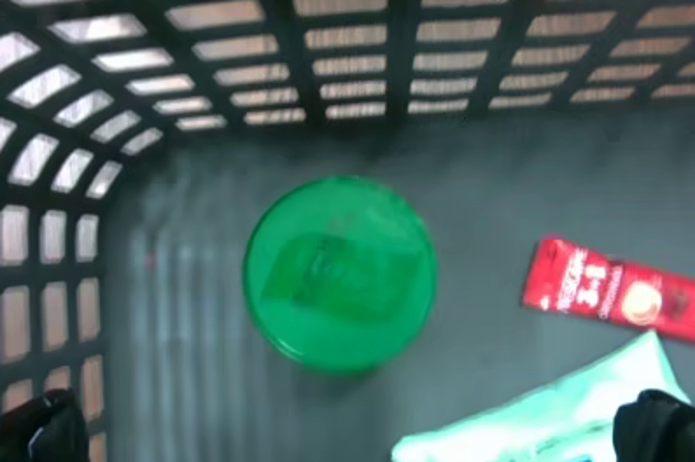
- forward reach from the gripper tips to the red packet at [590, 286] (inches): 5.8
- the red packet left/right of gripper: right
